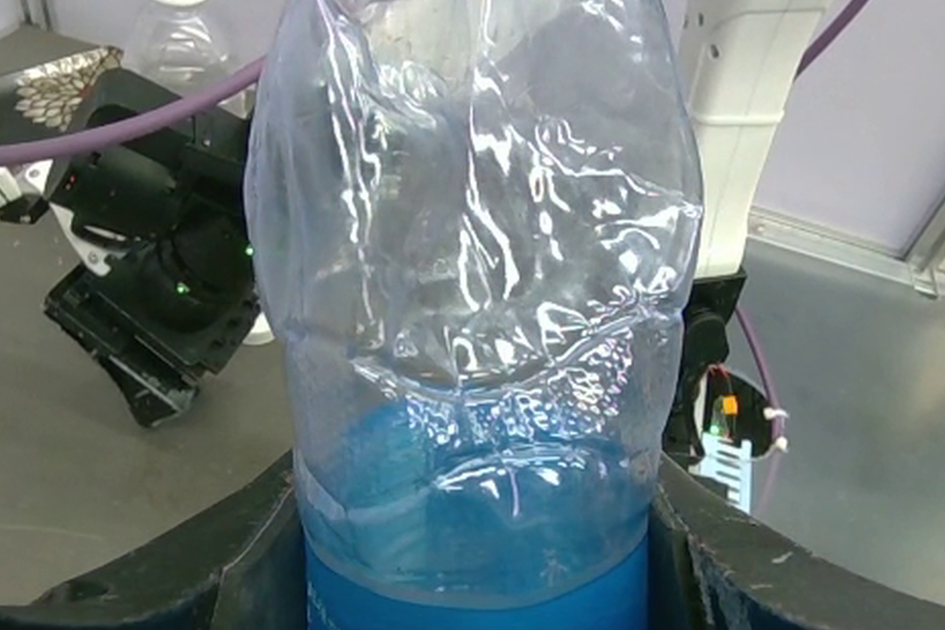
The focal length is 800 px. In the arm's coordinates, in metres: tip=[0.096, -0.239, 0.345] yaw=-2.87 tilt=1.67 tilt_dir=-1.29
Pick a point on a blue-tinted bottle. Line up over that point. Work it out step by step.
Blue-tinted bottle: at (471, 257)
Going straight down, the gripper lands at: (477, 442)
Gap right in the image ≈ -0.009 m
Gap up in the image ≈ -0.022 m (measured parallel to the ground, though from here the point appears above the landing spot)
Image right, in the arm's axes = (cos(yaw), sin(yaw)) = (cos(-2.87), sin(-2.87)) = (-0.963, -0.268)
Image up, in the arm's axes = (-sin(yaw), cos(yaw)) = (0.268, -0.963)
Move = gap right * image right + gap up * image up = -0.009 * (-0.963, -0.268) + (-0.022) * (0.268, -0.963) = (0.003, 0.024) m
New position = tip + move = (0.096, -0.239) + (0.003, 0.024) = (0.099, -0.215) m
Length of the move = sqrt(0.003^2 + 0.024^2) = 0.024 m
Lined up before moving (within 0.02 m)? 0.024 >= 0.02, so no
